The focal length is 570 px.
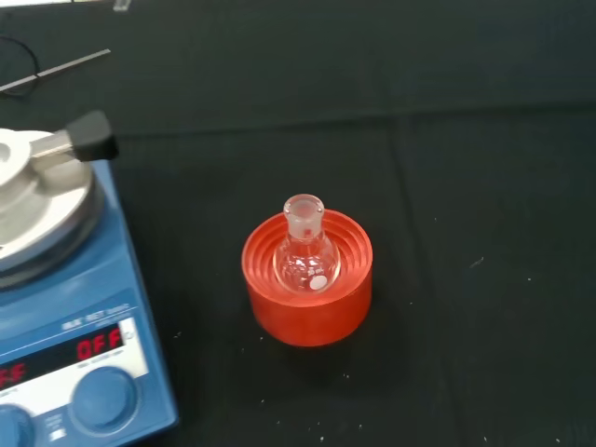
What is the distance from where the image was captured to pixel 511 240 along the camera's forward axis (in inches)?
18.29

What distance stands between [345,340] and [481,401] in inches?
3.88

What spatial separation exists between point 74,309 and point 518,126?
43.6 cm

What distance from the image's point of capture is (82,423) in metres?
0.349

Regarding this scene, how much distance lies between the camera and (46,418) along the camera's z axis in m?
0.352

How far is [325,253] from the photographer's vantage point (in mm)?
401

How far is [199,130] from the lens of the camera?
0.598m

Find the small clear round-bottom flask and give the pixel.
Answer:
(305, 249)

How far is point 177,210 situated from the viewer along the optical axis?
0.517m

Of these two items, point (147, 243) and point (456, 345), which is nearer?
point (456, 345)

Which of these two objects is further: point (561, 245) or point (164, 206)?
point (164, 206)

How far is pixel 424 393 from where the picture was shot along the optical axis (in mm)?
380

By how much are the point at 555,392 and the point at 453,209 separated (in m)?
0.174

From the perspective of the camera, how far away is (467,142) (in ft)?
1.816

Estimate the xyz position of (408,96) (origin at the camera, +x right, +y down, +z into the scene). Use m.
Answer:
(0.116, -0.138, 0.612)

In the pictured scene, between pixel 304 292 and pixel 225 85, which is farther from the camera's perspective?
pixel 225 85

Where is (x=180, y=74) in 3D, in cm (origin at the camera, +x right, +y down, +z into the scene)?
(-14.3, -17.9, 67.7)

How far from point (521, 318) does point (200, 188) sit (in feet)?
0.982
